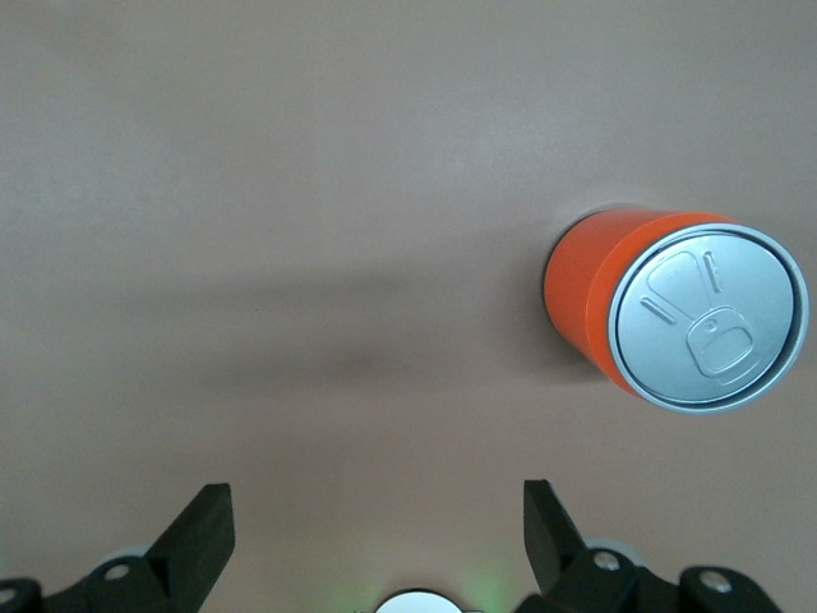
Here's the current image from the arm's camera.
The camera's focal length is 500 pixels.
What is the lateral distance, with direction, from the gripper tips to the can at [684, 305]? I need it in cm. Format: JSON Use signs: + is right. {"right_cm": 24.2}
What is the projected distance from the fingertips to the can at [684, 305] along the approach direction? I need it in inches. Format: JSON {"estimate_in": 9.8}
